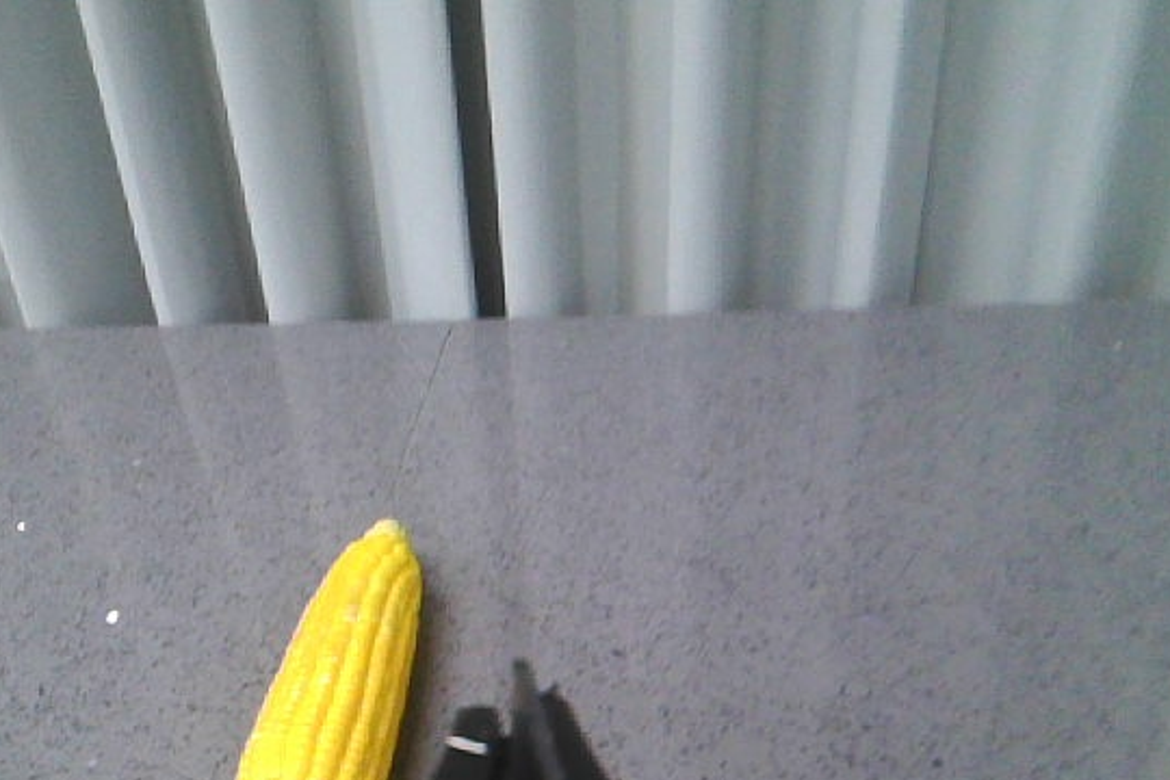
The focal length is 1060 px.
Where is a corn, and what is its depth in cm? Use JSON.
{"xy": [334, 696], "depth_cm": 36.6}
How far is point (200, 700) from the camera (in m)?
0.439
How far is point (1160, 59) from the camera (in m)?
0.633
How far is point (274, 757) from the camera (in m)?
0.345
